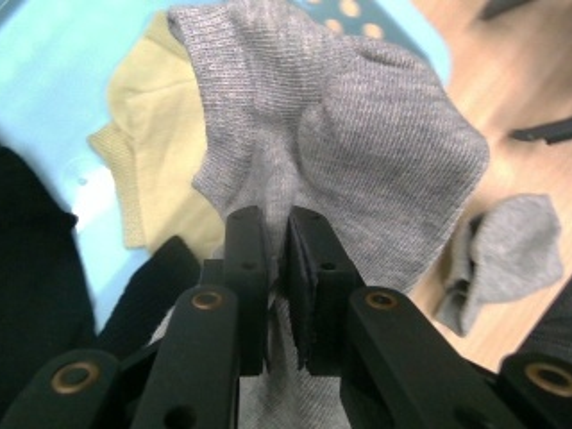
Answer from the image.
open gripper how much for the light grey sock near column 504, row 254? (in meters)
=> Somewhere near 0.077 m.
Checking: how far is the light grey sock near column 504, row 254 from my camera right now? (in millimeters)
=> Approximately 237 mm.
